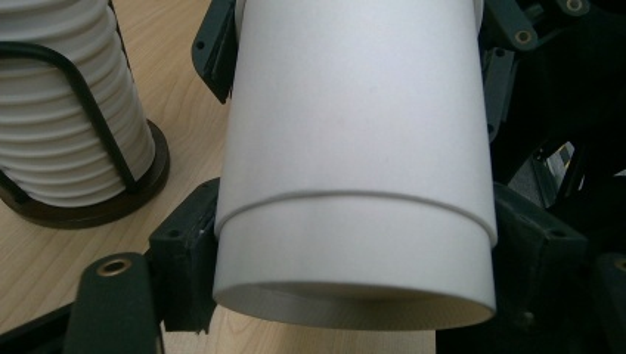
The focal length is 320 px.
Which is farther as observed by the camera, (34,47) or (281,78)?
(34,47)

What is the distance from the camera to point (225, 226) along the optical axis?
0.224 ft

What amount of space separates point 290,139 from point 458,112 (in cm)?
3.5

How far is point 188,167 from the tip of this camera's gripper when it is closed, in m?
0.18

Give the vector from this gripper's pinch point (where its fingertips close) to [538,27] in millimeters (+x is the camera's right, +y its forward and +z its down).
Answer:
(75, 5, -64)

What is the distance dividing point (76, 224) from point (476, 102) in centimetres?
24.0

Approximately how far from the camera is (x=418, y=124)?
6.1cm

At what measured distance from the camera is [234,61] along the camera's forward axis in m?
0.12

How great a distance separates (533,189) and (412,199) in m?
1.65

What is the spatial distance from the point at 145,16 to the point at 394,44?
0.41m

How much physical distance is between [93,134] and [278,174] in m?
0.17

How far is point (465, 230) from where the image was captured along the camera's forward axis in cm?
6.0

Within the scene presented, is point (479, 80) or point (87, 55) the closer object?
point (479, 80)

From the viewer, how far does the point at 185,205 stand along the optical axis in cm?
8.0

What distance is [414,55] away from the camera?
65 mm

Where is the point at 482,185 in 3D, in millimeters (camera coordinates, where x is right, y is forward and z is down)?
(35, 66, 2)

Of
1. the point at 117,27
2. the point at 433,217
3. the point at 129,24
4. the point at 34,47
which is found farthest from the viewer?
the point at 129,24

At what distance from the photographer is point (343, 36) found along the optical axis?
0.07 metres

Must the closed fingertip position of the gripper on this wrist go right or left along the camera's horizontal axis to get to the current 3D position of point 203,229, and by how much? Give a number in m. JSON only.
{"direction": "left", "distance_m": 0.035}

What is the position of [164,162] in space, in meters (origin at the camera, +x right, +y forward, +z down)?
(-0.114, 0.244, -0.011)

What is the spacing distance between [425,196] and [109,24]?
0.588 feet

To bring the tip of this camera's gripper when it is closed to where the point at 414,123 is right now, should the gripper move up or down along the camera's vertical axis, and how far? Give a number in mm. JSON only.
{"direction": "up", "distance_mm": 18}

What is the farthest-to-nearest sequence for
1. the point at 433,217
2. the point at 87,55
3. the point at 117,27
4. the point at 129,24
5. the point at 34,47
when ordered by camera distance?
1. the point at 129,24
2. the point at 117,27
3. the point at 87,55
4. the point at 34,47
5. the point at 433,217

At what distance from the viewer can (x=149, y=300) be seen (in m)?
0.06

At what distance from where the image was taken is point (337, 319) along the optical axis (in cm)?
9.3

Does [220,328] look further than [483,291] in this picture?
Yes

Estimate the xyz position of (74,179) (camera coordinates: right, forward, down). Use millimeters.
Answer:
(-143, 190, 1)
